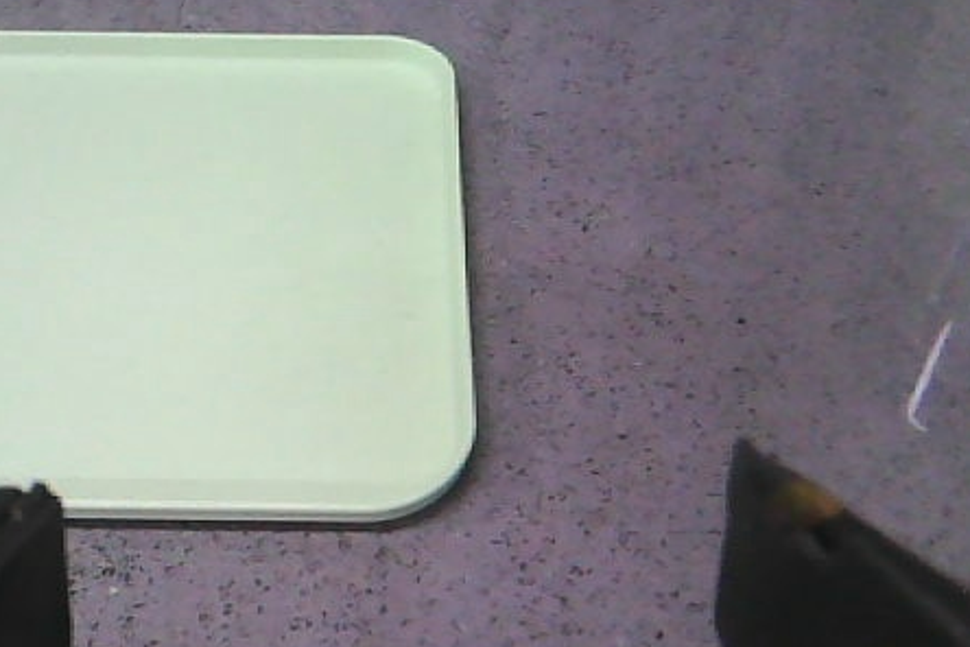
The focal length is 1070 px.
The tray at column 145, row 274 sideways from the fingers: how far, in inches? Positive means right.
-3.4

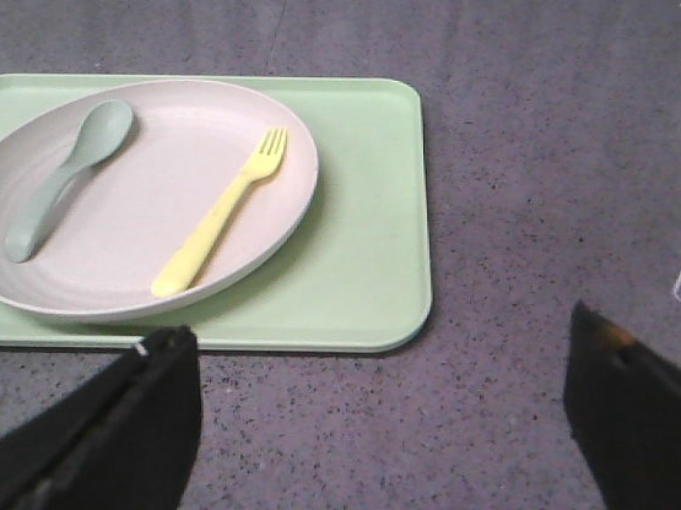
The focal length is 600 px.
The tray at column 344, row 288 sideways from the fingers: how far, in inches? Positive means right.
-0.7

